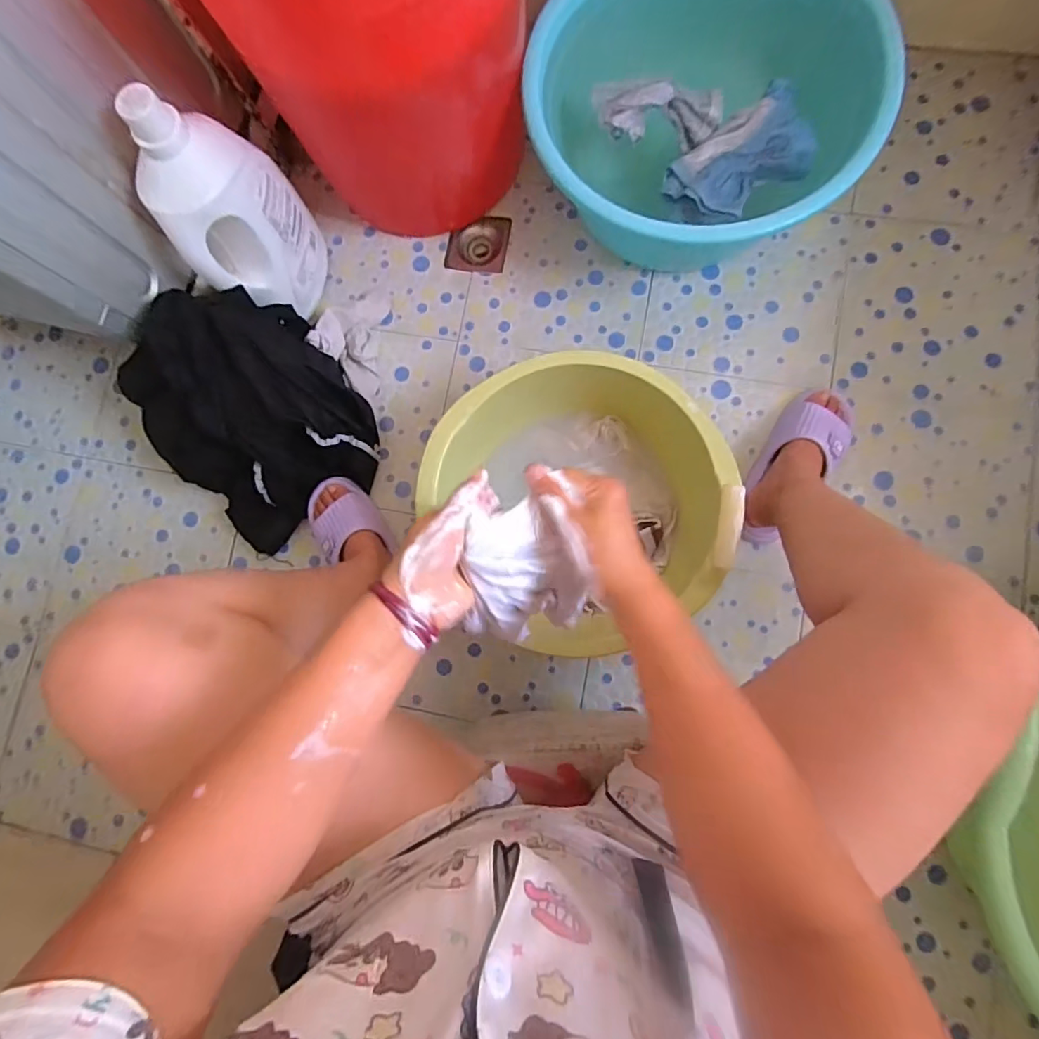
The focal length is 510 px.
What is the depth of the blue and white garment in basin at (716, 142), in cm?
68.4
